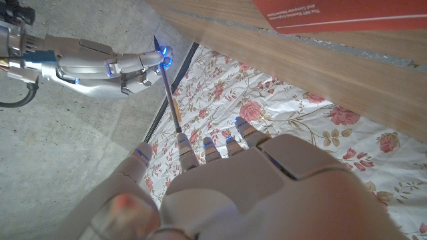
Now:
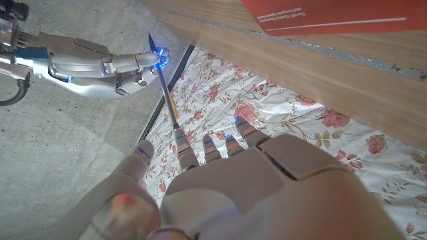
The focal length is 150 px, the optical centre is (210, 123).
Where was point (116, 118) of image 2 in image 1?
[122, 117]
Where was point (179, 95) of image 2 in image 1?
[184, 94]
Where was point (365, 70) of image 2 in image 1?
[379, 67]
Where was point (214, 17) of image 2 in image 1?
[220, 15]
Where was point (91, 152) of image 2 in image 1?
[99, 150]
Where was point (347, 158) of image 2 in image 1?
[358, 156]
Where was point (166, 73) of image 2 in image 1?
[170, 71]
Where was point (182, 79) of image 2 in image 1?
[186, 77]
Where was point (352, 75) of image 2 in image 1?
[365, 72]
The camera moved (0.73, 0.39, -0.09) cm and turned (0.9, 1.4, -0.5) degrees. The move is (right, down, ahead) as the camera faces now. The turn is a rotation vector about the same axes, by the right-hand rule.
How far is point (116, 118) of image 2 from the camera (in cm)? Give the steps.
In image 1: (122, 117)
Lens distortion: small
Without the rotation = (122, 117) rotated by (-0.9, -1.4, 0.5) degrees = (117, 118)
Shift in x = 117 - 116 = 1 px, too small to triangulate
Depth ≈ 90.0 cm
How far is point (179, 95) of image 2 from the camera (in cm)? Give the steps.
In image 1: (184, 94)
Lens distortion: small
Without the rotation = (184, 94) rotated by (-0.9, -1.4, 0.5) degrees = (181, 96)
Shift in x = 181 - 179 = 2 px, too small to triangulate
Depth ≈ 85.8 cm
